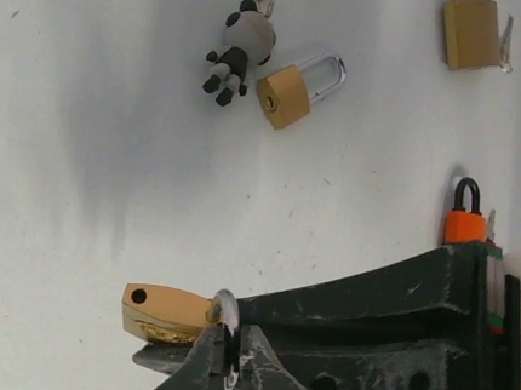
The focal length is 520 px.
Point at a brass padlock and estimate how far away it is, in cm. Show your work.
Location: (286, 95)
Opposite edges: (292, 64), (312, 104)
Size in pixels = √((312 − 292)² + (104 − 64)²) = 45 px
Real size ≈ 2.5 cm
Depth = focal length × real size / size in pixels = 520 × 2.5 / 45 = 28.9 cm
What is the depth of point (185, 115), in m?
0.27
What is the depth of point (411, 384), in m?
0.15
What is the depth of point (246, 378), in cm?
10.2
